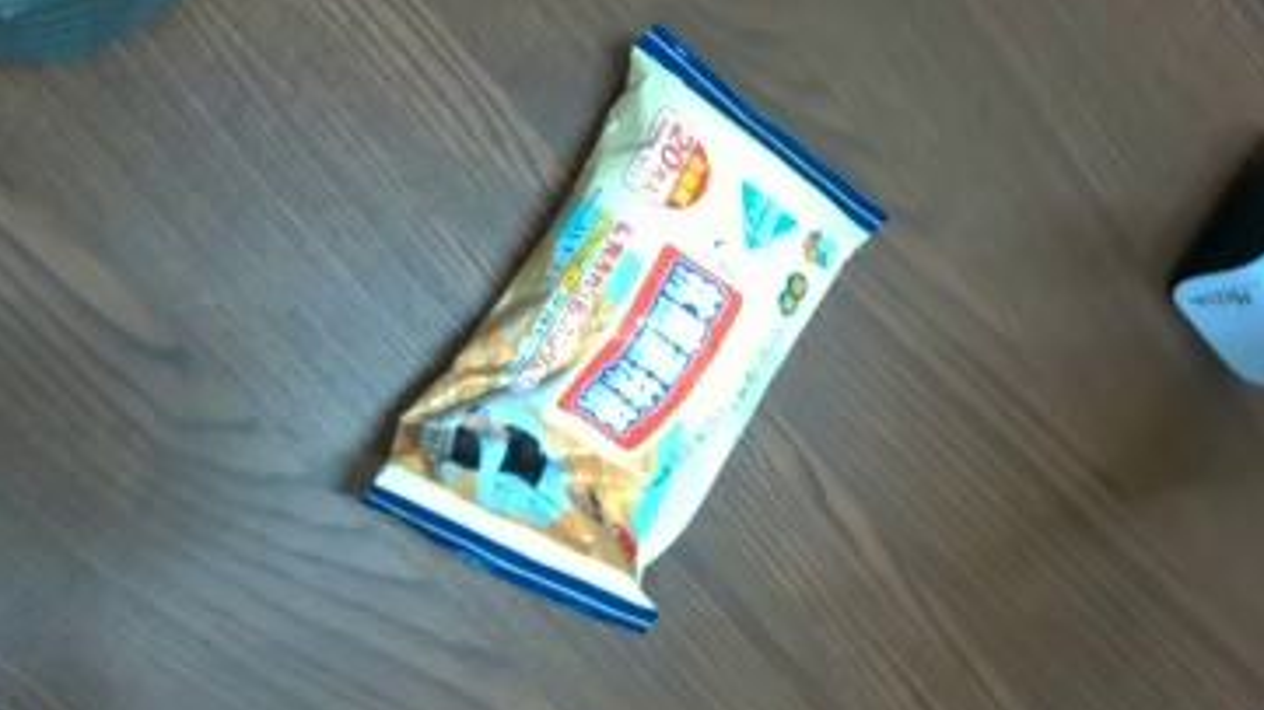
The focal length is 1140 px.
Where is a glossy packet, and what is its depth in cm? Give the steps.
Pixel: (568, 438)
Endpoints: (496, 572), (758, 117)
Apparent size = sqrt((758 - 496)^2 + (572 - 117)^2) = 525 px
True size ≈ 21.6 cm
Distance = focal length * true size / apparent size = 1140 * 21.6 / 525 = 46.9 cm
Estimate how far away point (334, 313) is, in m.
0.443
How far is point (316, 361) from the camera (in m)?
0.441
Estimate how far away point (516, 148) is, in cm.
46.8
